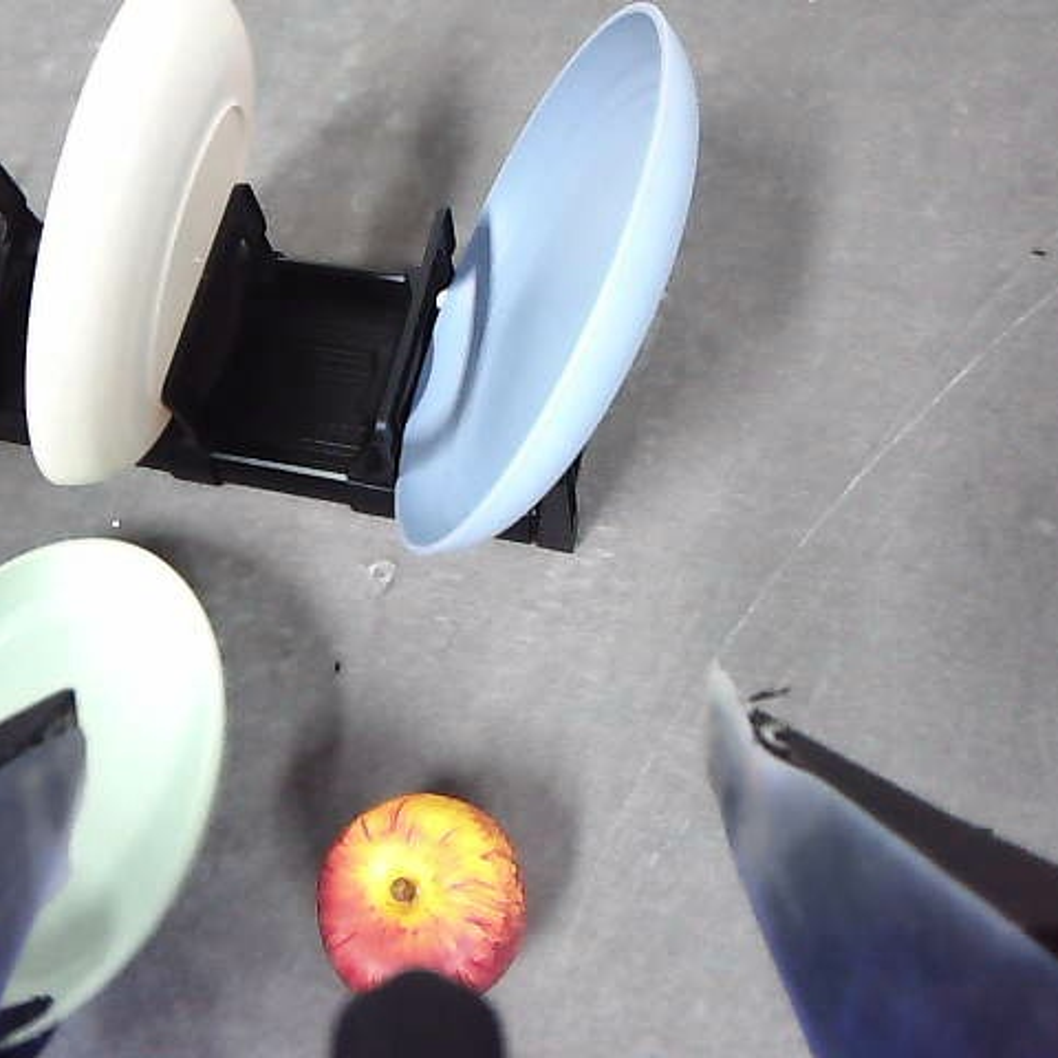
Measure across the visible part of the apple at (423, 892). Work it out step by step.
Real span ≈ 6.9 cm
Opposite edges: (318, 892), (525, 892)
Span in pixels = 525 - 318 = 207 px
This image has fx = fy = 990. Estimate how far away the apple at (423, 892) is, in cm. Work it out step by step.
Depth = focal length × real span / span in pixels = 990 × 6.9 / 207 = 33.0 cm
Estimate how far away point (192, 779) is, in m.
0.383
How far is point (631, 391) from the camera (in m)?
0.438
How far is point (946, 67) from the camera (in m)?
0.464
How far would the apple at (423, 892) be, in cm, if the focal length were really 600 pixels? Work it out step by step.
Depth = focal length × real span / span in pixels = 600 × 6.9 / 207 = 20.0 cm
